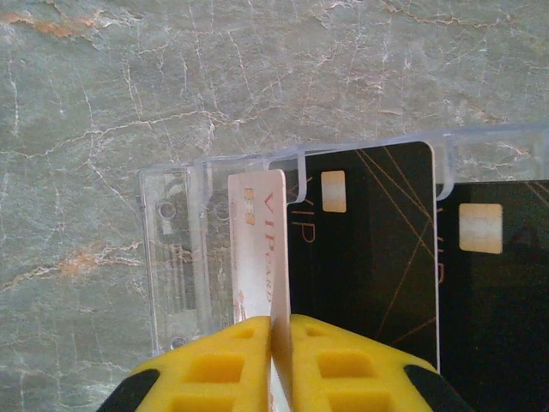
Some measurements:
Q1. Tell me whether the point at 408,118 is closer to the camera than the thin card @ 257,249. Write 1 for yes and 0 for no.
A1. 0

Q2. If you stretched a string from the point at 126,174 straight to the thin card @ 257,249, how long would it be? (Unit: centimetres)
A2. 8.1 cm

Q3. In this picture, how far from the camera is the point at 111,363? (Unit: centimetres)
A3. 15.0 cm

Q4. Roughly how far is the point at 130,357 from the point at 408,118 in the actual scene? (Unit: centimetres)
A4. 17.5 cm

